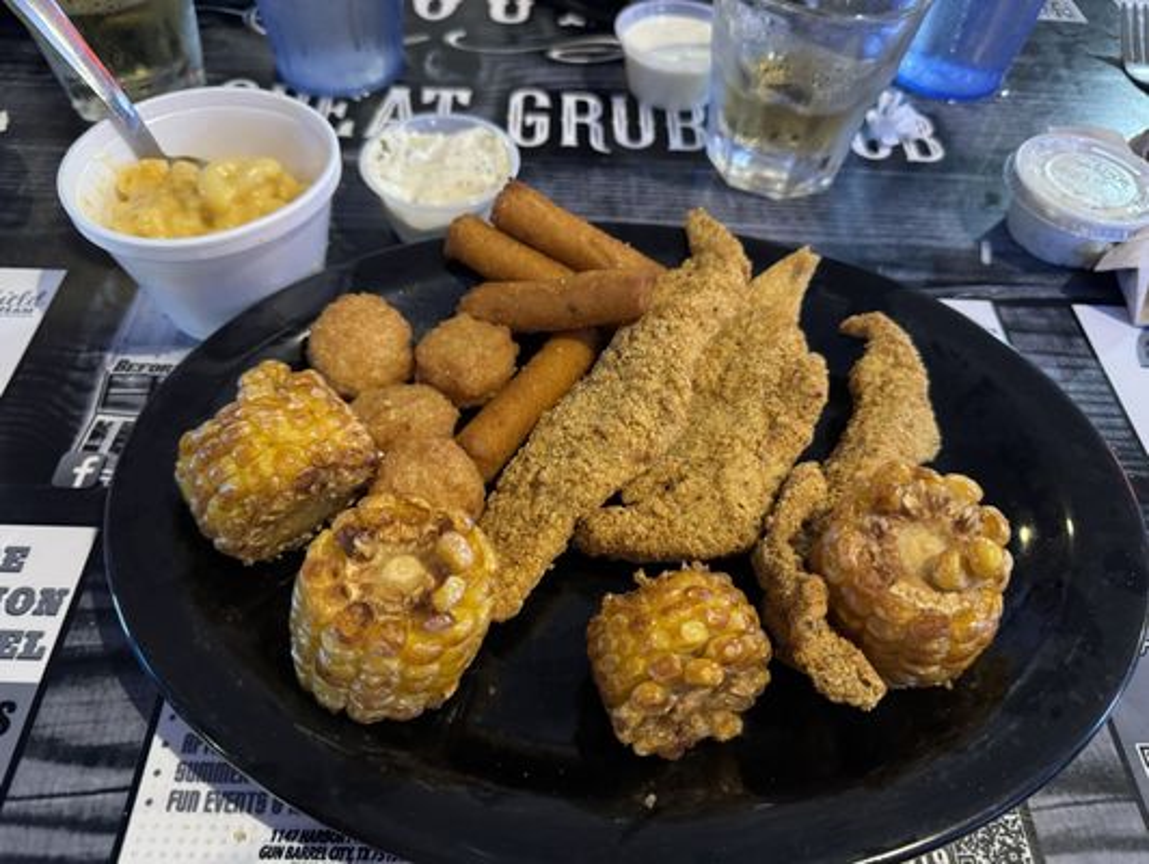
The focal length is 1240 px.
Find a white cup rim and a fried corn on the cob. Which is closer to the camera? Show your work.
White cup rim: pixel (217, 236), depth ≈ 41.8 cm
Fried corn on the cob: pixel (389, 608), depth ≈ 32.9 cm
Compare the depths: 32.9 < 41.8
Closer to the camera: fried corn on the cob
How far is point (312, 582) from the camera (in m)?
0.330
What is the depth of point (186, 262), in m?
0.422
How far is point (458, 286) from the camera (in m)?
0.457
